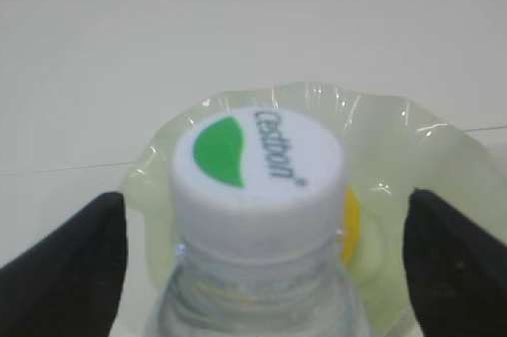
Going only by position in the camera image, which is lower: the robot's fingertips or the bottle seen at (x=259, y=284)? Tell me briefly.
The bottle seen at (x=259, y=284) is lower in the camera image.
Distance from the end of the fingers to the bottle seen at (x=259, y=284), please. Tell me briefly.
The bottle seen at (x=259, y=284) sits 3.9 cm from the gripper's fingertips.
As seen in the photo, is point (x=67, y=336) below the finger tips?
Yes.
